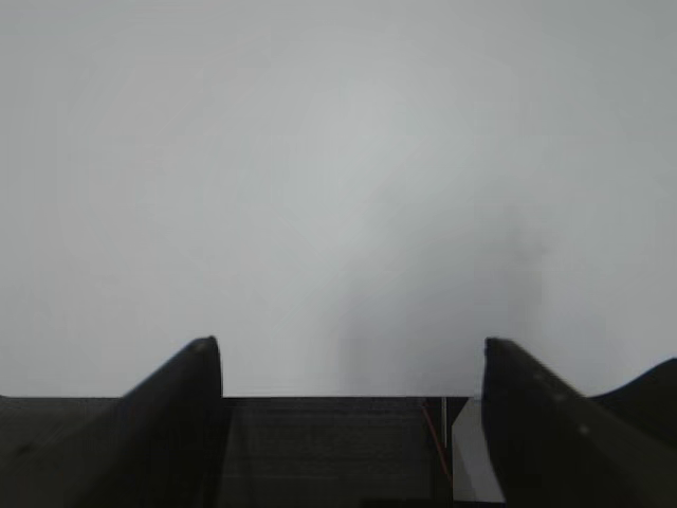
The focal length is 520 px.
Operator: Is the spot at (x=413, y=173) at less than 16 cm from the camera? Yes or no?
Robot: No.
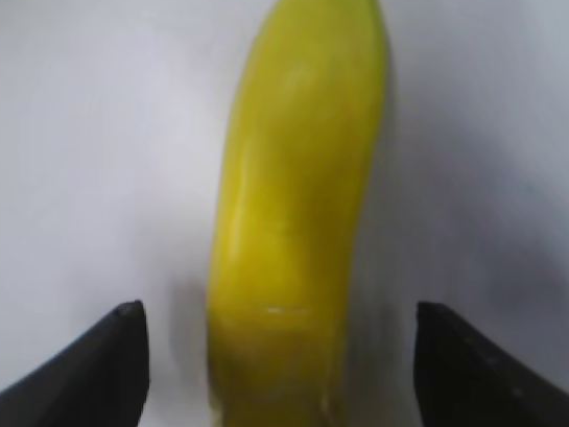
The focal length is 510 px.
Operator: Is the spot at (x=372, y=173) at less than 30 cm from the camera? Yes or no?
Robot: Yes.
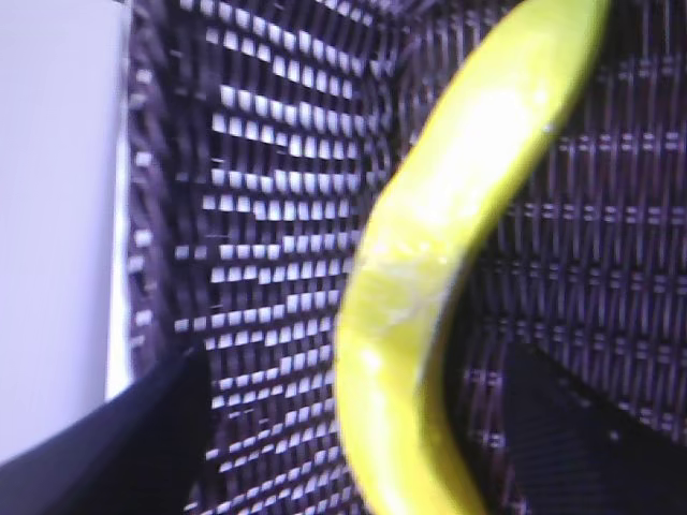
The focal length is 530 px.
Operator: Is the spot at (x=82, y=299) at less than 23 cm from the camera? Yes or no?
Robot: No.
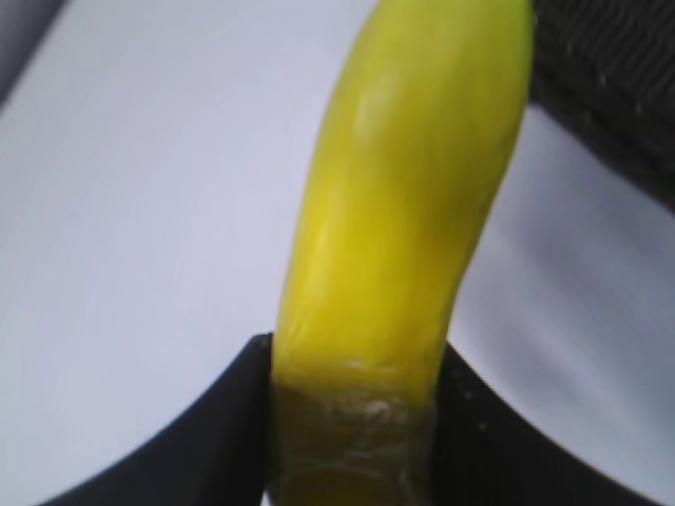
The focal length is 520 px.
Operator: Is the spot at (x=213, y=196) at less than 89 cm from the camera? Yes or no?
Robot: Yes.
